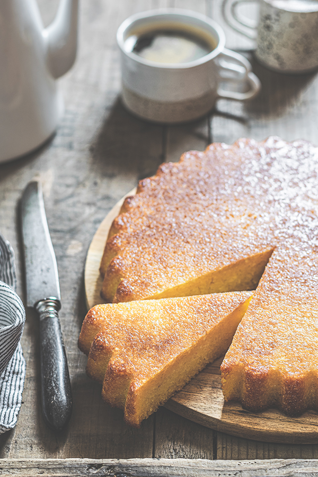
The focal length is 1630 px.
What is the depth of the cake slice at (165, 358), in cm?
116.1
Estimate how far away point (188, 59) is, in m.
1.344
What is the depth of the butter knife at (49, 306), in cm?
120.3
